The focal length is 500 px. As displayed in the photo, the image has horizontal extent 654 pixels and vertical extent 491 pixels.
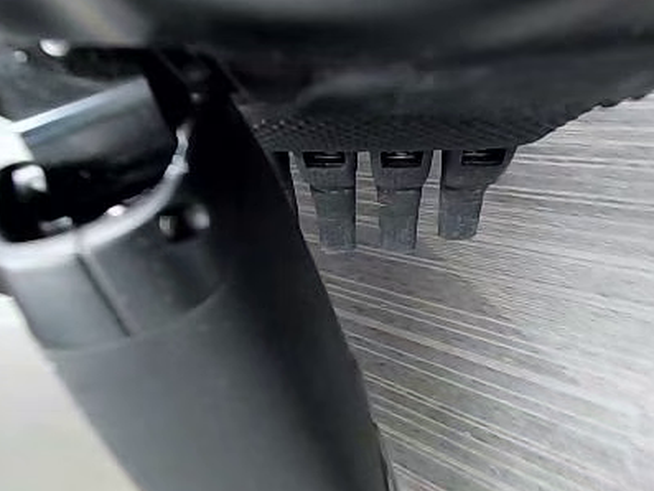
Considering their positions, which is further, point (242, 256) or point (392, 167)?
point (392, 167)

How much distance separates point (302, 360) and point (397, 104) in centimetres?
3.8

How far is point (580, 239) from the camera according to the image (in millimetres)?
575

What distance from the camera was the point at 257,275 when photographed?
0.061 metres

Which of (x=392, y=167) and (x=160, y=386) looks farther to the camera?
(x=392, y=167)

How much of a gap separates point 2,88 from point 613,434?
63.3 centimetres

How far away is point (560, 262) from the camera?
587 mm

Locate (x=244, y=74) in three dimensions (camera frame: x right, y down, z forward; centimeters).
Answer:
(-1.0, -2.0, 6.1)

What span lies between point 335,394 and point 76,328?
0.035 meters

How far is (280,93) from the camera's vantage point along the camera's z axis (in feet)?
0.222

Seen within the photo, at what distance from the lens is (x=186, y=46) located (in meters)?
0.055

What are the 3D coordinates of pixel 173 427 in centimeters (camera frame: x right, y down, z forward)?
(-1.9, 2.3, 6.1)

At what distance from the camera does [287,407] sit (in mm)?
65

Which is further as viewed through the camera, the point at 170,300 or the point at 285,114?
the point at 285,114

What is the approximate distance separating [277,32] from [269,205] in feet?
0.070

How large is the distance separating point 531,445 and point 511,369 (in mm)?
95

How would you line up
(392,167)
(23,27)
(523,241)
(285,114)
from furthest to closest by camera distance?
(523,241) → (392,167) → (285,114) → (23,27)

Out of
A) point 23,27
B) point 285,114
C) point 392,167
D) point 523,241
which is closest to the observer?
point 23,27

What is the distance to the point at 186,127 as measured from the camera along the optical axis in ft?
0.189

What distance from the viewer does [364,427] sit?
0.079 m

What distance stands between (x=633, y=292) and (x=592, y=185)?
0.133m

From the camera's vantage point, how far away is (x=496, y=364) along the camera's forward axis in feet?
2.053

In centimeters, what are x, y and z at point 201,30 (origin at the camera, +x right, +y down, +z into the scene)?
(-1.2, -2.1, 5.1)
